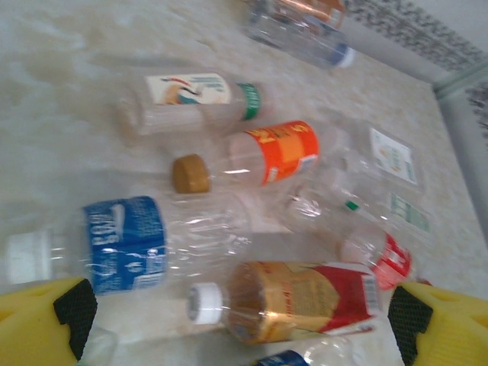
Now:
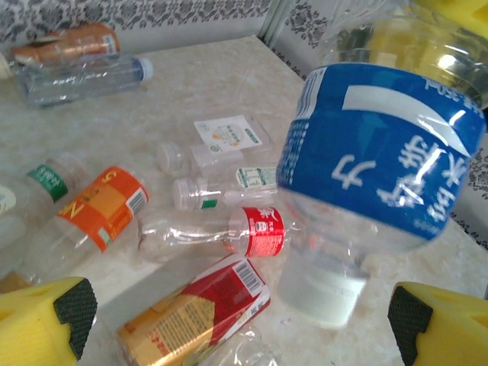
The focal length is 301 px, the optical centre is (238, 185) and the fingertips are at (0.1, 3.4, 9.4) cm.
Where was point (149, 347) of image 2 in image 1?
[278, 296]
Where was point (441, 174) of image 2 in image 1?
out of view
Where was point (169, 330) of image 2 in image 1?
[299, 294]
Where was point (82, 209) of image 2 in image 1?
[272, 141]
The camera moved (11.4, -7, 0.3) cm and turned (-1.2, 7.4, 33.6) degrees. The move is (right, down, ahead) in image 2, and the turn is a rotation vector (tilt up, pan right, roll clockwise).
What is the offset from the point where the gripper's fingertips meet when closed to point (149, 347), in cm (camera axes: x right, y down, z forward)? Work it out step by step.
Same point in image 1: (278, 296)
Lens distortion: small
Without the rotation = (278, 296) rotated by (1.2, -7.4, -33.6) degrees = (292, 258)
Parallax in x = 292 - 149 = 143 px
Pixels from centre = 292 - 238 = 54 px
Depth = (focal length × move right - pixels from centre × move ahead) / parallax = (301 × 11.4 - 54 × 0.3) / 143 = (3431.4 - 16.2) / 143 = 3415.2 / 143 = 23.9 cm
Right of the camera ≈ -7.2 cm
Down from the camera ≈ 13.0 cm
From the fingertips = (right, down, depth) - fingertips = (-7.2, 13.0, 23.9) - (0.1, 3.4, 9.4) = (-7.3, 9.6, 14.5) cm
Between the fingers? no
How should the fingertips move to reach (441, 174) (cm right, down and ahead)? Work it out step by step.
Same point in image 1: out of view, so can't triangulate
Depth by eye ≈ 8.8 cm
Right of the camera = (x - centre x) × depth / focal length = (441 - 238) × 8.8 / 301 = 5.9 cm
Down from the camera = (y - centre y) × depth / focal length = (174 - 185) × 8.8 / 301 = -0.3 cm
From the fingertips = (right, down, depth) - fingertips = (5.9, -0.3, 8.8) - (0.1, 3.4, 9.4) = (5.8, -3.7, -0.6) cm
Between the fingers? no
